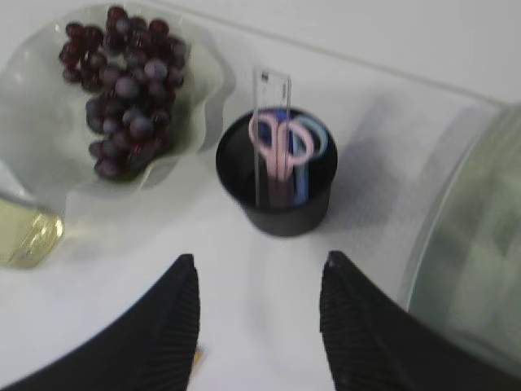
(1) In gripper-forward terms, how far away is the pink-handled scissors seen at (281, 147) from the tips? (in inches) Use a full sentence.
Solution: Depth-wise, along the approach, the pink-handled scissors seen at (281, 147) lies in front of the fingers by 6.6 in.
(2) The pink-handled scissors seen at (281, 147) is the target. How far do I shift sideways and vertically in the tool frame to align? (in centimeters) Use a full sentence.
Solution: To center the pink-handled scissors seen at (281, 147) on the tool axis, the gripper moves 2.0 cm to the right and 2.3 cm down.
